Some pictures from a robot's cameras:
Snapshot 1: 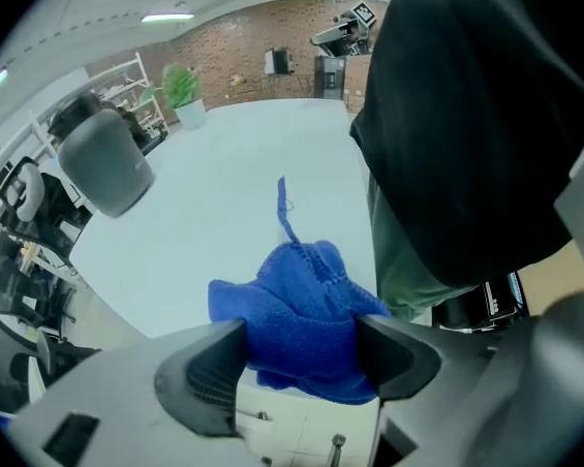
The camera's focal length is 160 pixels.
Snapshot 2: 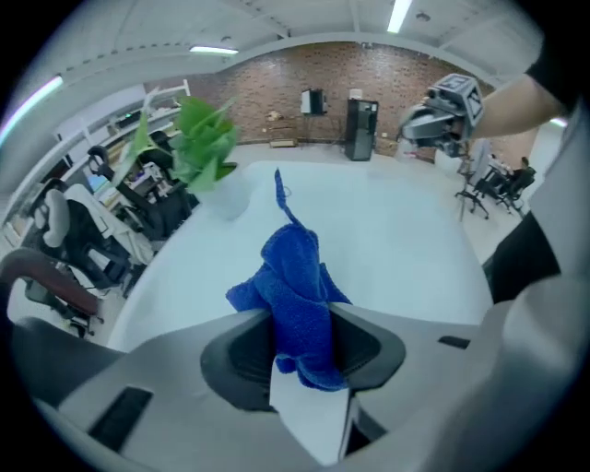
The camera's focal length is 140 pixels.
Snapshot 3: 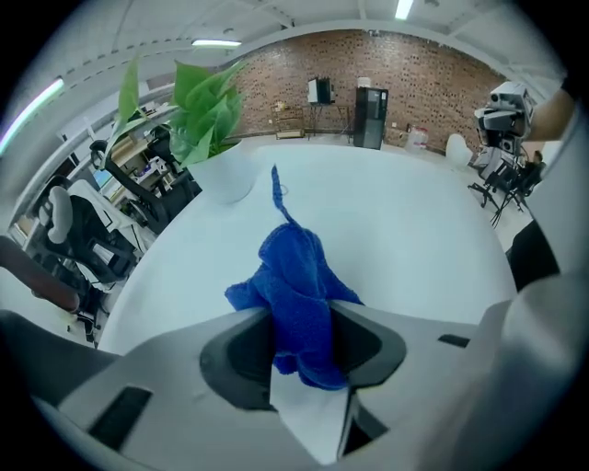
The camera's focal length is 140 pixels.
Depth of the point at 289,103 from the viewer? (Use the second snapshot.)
Approx. 102.5 inches.

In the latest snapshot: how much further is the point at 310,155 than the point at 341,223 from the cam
Approx. 5.7 inches.

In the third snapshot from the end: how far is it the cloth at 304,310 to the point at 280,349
Approx. 1.2 inches.

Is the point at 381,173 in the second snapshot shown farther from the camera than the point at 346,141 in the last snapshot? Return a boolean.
False

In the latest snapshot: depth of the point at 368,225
Approx. 6.3 inches.

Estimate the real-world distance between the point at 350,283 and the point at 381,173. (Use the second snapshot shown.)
Approx. 13.5 inches.

